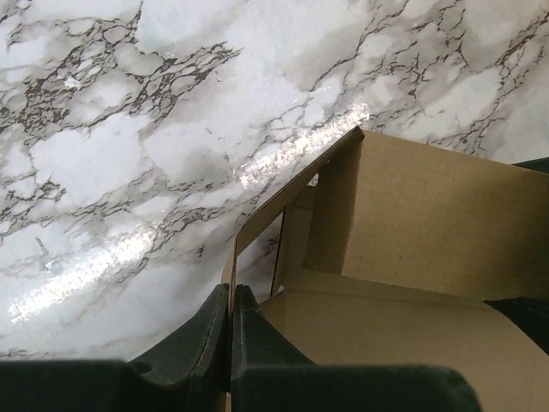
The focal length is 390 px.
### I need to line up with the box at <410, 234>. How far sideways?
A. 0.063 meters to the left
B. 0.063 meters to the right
B

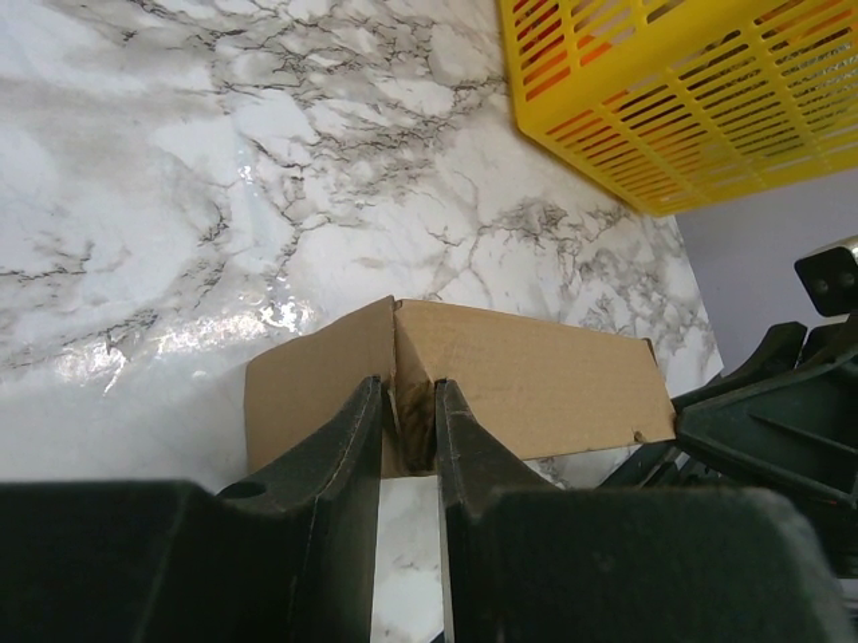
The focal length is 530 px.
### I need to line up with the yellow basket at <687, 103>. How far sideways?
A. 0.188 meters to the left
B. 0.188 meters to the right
B

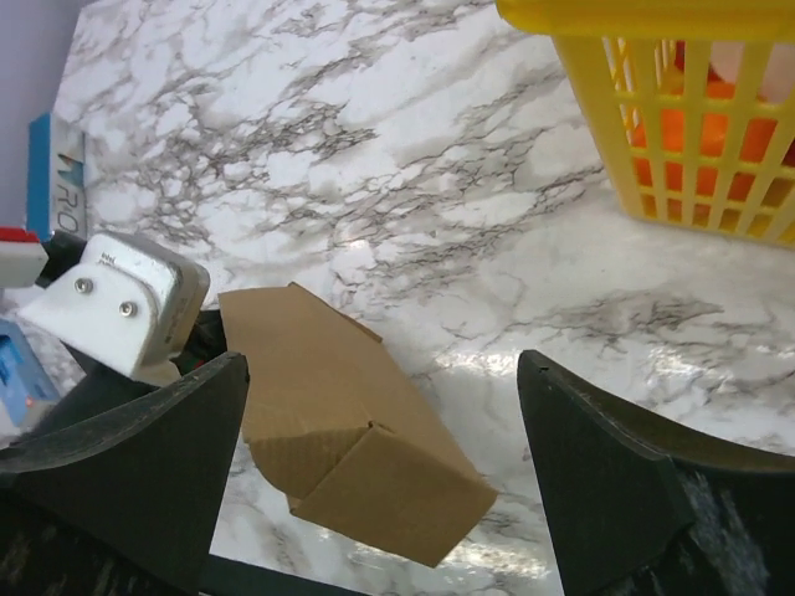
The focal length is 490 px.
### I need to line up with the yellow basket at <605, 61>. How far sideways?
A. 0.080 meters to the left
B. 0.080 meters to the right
B

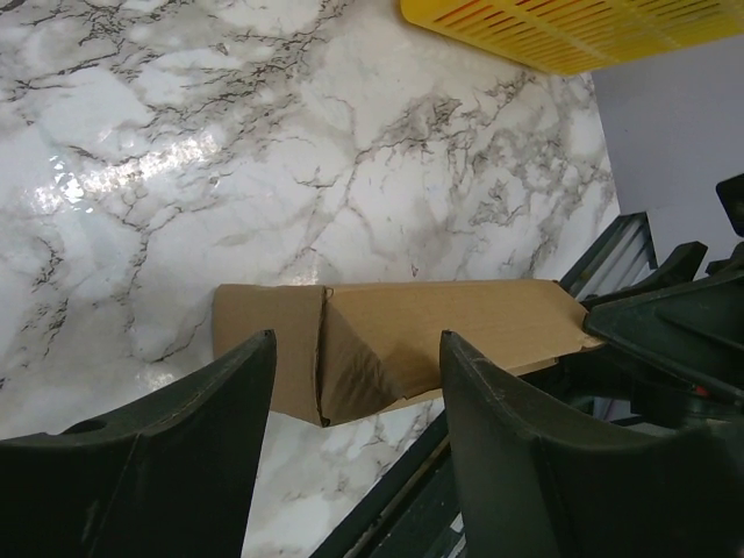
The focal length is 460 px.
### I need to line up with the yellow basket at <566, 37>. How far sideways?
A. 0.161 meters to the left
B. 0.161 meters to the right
B

